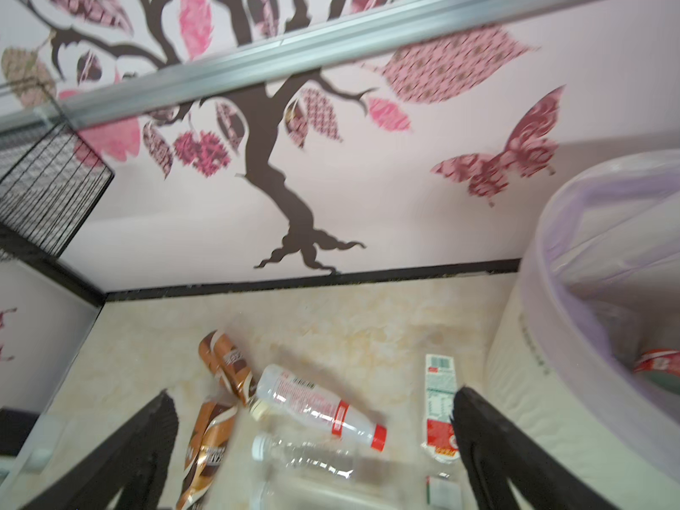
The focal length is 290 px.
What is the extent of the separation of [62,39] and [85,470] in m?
0.452

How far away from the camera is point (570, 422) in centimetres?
25.8

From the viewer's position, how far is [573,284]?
1.335ft

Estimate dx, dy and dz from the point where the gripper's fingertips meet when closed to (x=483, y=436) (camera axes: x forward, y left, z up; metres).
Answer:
(-0.011, -0.049, 0.000)

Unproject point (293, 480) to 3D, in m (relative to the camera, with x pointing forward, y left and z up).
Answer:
(0.430, 0.071, -0.310)

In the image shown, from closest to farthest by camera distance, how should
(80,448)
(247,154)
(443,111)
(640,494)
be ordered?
(640,494) → (443,111) → (247,154) → (80,448)

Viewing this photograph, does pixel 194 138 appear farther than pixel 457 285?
No

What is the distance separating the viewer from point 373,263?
624 millimetres

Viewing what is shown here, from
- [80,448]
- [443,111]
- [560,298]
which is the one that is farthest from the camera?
[80,448]

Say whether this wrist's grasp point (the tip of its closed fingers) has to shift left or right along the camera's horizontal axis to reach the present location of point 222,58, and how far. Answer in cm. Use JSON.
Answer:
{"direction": "left", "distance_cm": 12.1}

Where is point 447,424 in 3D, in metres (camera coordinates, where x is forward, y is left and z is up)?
(0.396, -0.137, -0.205)

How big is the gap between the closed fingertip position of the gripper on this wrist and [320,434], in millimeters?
423

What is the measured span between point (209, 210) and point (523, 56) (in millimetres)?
508

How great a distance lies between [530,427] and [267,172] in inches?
18.16

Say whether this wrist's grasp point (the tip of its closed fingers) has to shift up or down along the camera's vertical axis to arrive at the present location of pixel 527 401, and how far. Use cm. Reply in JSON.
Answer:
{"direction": "down", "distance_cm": 9.3}

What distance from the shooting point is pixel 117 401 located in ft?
1.745

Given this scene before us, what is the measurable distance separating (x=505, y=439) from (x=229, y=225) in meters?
0.544

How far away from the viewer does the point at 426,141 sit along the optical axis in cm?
42.8

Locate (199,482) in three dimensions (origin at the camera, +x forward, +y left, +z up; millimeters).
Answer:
(407, 204, -306)

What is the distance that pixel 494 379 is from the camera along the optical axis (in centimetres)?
40.8

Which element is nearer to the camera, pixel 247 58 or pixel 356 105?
pixel 247 58

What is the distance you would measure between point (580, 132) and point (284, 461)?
0.621 m

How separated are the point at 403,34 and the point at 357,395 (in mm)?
467

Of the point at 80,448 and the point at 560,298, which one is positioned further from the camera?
the point at 80,448

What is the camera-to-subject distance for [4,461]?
18.1cm

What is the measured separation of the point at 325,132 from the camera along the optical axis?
0.408 m

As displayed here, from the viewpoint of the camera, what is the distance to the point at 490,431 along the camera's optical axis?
0.082 metres
